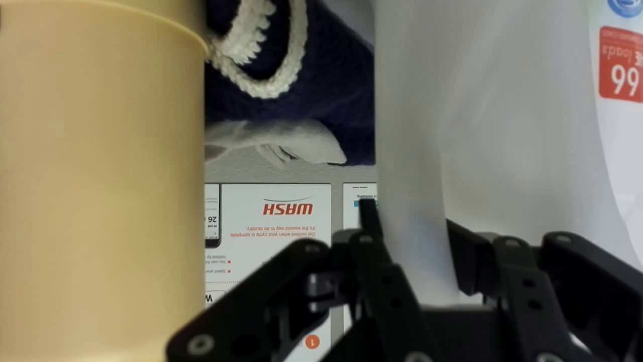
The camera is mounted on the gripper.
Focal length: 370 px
Who is nearer to the camera, the surface at <530, 279> or the detergent at <518, 136>?
Answer: surface at <530, 279>
Who is nearer to the camera, the surface at <314, 147> or the surface at <440, 44>?
Answer: surface at <440, 44>
Who is nearer to the camera, the surface at <294, 48> or the surface at <68, 293>?
Answer: surface at <68, 293>
